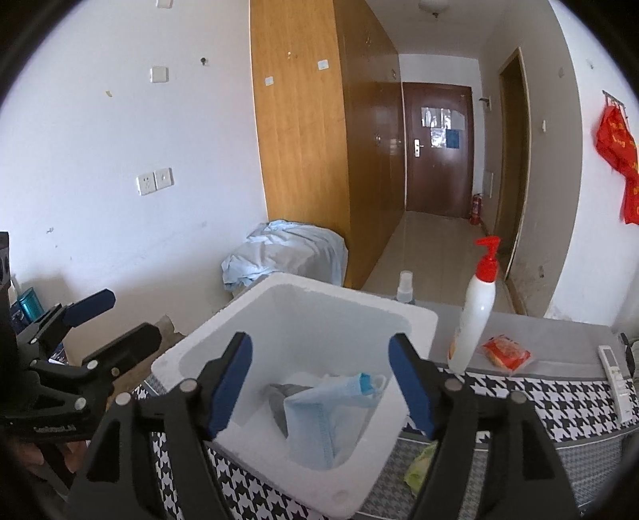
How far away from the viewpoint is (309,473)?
90mm

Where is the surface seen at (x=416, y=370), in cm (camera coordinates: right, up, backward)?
(3.7, -3.7, -8.3)

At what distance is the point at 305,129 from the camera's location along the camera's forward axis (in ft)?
3.964

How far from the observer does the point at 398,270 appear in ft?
6.677

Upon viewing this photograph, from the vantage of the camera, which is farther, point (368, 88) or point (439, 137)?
point (439, 137)

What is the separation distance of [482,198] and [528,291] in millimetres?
2165

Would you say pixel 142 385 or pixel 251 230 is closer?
pixel 142 385

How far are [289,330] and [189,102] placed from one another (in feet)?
4.009

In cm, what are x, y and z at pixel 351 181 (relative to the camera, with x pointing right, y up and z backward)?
(17.9, 51.5, -131.1)

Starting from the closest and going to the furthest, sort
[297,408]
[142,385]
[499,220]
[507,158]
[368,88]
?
1. [297,408]
2. [142,385]
3. [368,88]
4. [507,158]
5. [499,220]

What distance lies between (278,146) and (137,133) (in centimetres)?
84.0

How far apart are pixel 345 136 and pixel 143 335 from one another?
1298mm

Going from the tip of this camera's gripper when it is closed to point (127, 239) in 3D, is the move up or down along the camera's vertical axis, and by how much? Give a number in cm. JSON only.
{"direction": "up", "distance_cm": 17.3}

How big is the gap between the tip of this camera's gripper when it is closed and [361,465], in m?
0.073

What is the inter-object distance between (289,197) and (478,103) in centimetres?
314.6

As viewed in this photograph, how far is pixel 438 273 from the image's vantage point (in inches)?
76.31

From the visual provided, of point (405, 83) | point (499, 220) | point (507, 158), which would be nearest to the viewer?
point (507, 158)

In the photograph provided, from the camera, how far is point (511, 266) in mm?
1626

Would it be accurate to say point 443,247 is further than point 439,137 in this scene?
No

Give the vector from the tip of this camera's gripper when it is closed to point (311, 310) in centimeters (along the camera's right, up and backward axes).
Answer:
(-1.0, -0.2, -12.0)

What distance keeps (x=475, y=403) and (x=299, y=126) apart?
1.452 meters

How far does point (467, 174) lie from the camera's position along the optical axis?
287.2cm

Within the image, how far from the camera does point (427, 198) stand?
10.873ft

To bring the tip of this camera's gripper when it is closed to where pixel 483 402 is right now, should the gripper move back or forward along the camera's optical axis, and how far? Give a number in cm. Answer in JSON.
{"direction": "back", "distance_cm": 6.5}

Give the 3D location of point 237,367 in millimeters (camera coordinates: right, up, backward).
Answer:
(-35, -39, -93)

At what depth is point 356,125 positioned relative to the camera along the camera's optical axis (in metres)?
1.251

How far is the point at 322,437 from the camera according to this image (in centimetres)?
19.3
